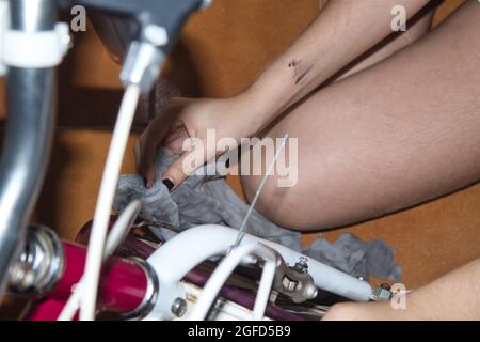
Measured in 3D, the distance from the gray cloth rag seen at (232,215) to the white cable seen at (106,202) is 51.3cm.
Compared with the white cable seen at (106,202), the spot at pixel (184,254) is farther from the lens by 16.3cm.
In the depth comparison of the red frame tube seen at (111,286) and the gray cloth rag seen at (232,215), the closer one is the red frame tube.
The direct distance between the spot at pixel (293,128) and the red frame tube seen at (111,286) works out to 45.5cm.
